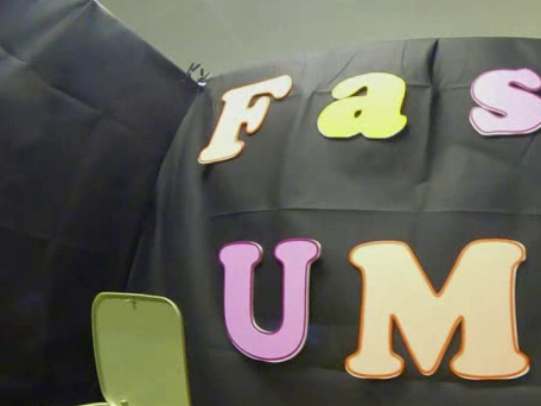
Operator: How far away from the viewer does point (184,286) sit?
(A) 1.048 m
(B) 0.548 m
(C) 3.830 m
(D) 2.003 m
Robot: A
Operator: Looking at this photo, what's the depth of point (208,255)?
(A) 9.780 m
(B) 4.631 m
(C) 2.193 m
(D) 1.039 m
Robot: D
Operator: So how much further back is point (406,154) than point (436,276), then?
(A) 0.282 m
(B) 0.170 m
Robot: B
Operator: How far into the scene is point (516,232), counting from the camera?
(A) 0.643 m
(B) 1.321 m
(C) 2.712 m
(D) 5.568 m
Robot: A
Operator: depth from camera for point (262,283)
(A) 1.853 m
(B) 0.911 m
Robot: B
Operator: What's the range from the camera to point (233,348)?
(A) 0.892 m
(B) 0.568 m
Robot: A
